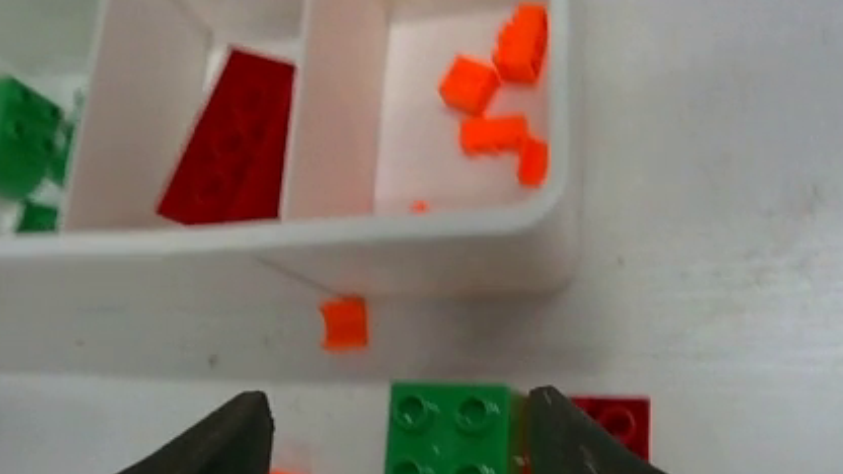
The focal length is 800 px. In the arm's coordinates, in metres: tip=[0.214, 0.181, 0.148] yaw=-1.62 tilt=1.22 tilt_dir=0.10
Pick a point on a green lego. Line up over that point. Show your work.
Green lego: at (454, 444)
Where the gripper would land: (481, 444)
Error right in the image ≈ -0.007 m
Error up in the image ≈ 0.001 m
Image right, in the arm's axes = (cos(yaw), sin(yaw)) = (cos(-1.62), sin(-1.62)) = (-0.049, -0.999)
Image up, in the arm's axes = (-sin(yaw), cos(yaw)) = (0.999, -0.049)
Move = error right * image right + error up * image up = -0.007 * (-0.049, -0.999) + 0.001 * (0.999, -0.049) = (0.001, 0.007) m
Goal = tip + move = (0.214, 0.181) + (0.001, 0.007) = (0.215, 0.188) m
Distance to move = sqrt(0.001^2 + 0.007^2) = 0.007 m
Lined up before moving (within 0.02 m)? 0.007 < 0.02, so yes
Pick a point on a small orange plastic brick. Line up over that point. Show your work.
Small orange plastic brick: at (469, 86)
Where the gripper would land: (481, 444)
Error right in the image ≈ -0.018 m
Error up in the image ≈ 0.135 m
Image right, in the arm's axes = (cos(yaw), sin(yaw)) = (cos(-1.62), sin(-1.62)) = (-0.049, -0.999)
Image up, in the arm's axes = (-sin(yaw), cos(yaw)) = (0.999, -0.049)
Move = error right * image right + error up * image up = -0.018 * (-0.049, -0.999) + 0.135 * (0.999, -0.049) = (0.136, 0.011) m
Goal = tip + move = (0.214, 0.181) + (0.136, 0.011) = (0.350, 0.192) m
Distance to move = sqrt(0.136^2 + 0.011^2) = 0.136 m
Lined up before moving (within 0.02 m)? 0.136 >= 0.02, so no
